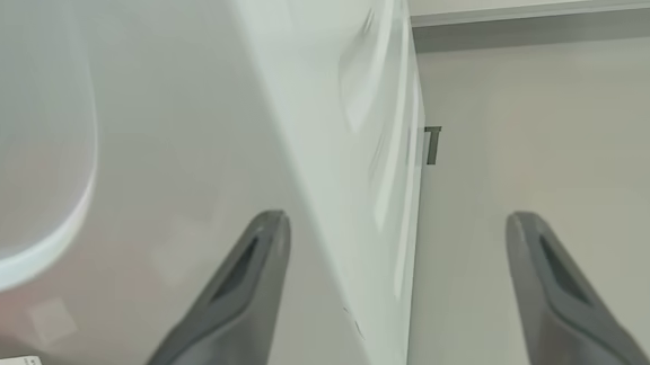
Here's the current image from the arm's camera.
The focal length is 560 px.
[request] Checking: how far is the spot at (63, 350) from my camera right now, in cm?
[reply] That's 40.9 centimeters.
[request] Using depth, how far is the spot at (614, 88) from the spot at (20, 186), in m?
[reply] Looks like 0.705 meters.
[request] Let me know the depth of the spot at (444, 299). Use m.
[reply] Estimated at 0.544 meters.
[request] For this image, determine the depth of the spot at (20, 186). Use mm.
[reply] The spot at (20, 186) sits about 319 millimeters away.
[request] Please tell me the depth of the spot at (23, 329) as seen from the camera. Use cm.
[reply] I'd say 39.4 centimeters.
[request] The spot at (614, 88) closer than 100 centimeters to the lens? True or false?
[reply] True.
